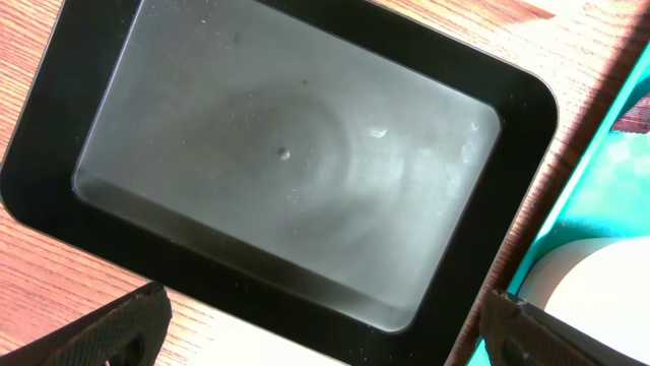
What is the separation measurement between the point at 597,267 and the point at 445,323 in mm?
85

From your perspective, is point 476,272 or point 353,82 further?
point 353,82

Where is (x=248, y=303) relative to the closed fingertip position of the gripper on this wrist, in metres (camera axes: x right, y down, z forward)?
(-0.046, 0.038, 0.103)

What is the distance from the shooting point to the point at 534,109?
0.186 m

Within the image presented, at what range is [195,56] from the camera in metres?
0.219

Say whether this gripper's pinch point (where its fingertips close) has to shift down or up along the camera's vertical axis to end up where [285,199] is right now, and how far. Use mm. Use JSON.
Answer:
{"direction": "up", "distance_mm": 23}

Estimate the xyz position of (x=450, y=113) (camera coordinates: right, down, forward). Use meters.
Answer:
(0.082, -0.047, 0.217)

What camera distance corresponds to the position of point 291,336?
18.6 cm

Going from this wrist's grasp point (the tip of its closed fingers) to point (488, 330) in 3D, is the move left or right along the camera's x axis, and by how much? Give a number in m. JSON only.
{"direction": "right", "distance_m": 0.046}

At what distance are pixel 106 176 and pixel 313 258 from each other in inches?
6.04

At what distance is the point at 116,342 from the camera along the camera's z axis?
0.235 feet

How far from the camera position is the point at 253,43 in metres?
0.218

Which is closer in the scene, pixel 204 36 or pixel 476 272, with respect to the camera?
pixel 476 272

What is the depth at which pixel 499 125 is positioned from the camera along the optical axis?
216 mm

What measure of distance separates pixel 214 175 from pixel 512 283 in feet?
0.676

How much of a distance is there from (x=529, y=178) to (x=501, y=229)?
0.103 feet

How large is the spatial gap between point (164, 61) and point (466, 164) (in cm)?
21.4

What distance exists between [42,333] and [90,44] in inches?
8.09

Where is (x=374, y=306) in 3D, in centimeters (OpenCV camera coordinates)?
(3.3, 8.4, 22.6)

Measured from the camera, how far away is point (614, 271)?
0.558ft

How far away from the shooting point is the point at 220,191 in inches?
8.82

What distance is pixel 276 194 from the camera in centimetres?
22.3

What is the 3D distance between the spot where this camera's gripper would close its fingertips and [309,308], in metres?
0.135

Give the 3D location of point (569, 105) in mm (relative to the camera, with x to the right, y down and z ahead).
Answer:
(161, -52, 216)
